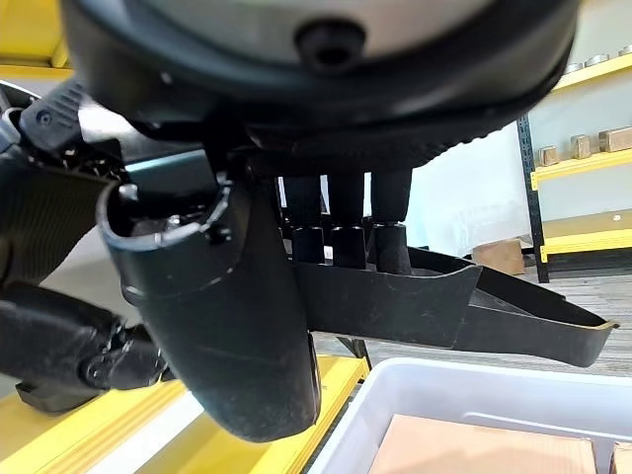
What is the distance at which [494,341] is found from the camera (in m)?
0.11

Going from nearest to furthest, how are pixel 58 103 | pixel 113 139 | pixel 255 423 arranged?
pixel 113 139
pixel 255 423
pixel 58 103

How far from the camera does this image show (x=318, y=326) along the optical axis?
10.5 cm

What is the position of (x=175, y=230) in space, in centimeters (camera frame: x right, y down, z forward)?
(-2.8, -0.3, 6.1)

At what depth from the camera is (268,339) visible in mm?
80

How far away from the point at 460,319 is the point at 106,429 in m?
0.58

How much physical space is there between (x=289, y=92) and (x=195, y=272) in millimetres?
40

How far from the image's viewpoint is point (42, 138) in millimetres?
126

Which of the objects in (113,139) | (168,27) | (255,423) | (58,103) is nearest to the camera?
(168,27)

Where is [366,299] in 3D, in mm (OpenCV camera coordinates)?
(18, 18, 103)

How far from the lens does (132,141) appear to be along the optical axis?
62 millimetres

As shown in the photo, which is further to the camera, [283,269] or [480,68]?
[283,269]

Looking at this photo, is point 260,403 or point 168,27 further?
point 260,403

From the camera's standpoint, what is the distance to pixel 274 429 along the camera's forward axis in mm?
93

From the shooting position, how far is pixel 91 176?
0.465ft

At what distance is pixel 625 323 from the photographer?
3.394ft

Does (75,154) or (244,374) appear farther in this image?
(75,154)

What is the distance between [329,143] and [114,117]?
0.05 meters

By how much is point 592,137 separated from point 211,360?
73.18 inches

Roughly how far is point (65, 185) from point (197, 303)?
0.399 ft

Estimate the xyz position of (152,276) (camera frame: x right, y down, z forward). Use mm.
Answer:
(-34, 6, 62)

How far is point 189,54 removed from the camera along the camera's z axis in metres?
0.04

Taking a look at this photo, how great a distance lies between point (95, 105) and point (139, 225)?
28 millimetres
